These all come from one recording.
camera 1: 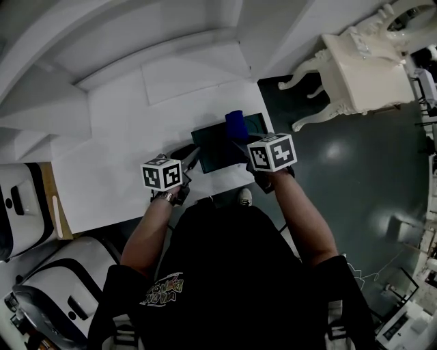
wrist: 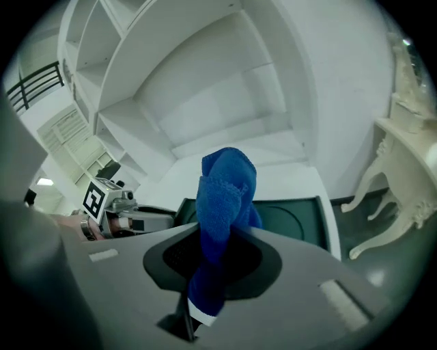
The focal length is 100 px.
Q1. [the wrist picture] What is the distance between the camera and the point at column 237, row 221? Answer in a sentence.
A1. I'd say 80 mm.

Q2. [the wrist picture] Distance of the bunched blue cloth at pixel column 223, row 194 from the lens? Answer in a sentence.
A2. The camera is 71 mm from the bunched blue cloth at pixel column 223, row 194.

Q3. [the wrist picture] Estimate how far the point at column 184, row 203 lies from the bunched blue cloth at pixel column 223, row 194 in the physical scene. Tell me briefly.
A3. Roughly 168 mm.

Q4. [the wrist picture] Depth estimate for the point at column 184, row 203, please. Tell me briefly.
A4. 211 mm, roughly.

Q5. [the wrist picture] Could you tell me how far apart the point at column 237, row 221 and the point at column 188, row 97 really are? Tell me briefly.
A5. approx 536 mm

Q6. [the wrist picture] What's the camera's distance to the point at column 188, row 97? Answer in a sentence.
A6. Its depth is about 411 mm.

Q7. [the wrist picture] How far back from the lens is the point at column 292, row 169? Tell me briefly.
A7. Approximately 243 mm.

